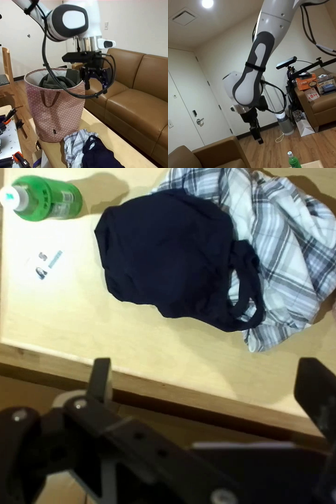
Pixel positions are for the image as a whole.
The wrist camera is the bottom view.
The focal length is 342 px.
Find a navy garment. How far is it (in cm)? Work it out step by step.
Location: (167, 257)
Endpoints: (103, 271), (256, 254)
Span in pixels = sqrt((256 - 103)**2 + (271 - 254)**2) = 154 px
True span ~ 27.6 cm
Depth = focal length * true span / span in pixels = 342 * 27.6 / 154 = 61.3 cm
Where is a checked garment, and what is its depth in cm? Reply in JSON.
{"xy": [282, 257], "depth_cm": 52.9}
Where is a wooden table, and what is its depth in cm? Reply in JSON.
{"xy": [51, 317], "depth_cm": 74.9}
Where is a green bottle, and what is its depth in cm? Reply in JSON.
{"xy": [48, 199], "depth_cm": 51.3}
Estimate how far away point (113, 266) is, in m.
0.638
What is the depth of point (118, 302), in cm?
70.5
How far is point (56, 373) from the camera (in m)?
1.286
